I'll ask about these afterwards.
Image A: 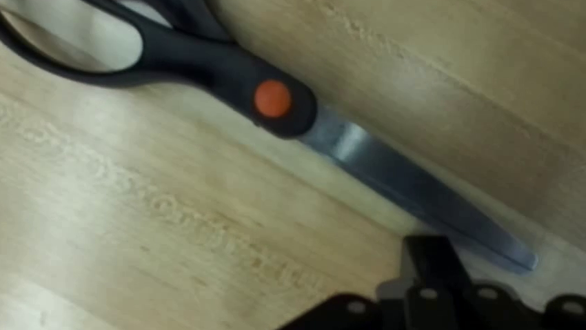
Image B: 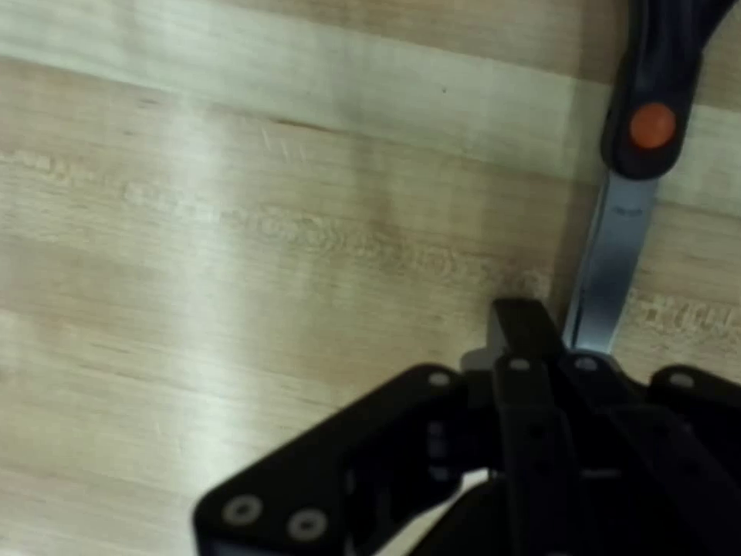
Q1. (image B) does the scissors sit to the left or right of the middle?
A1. right

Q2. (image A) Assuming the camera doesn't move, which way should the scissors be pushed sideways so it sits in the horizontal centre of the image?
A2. right

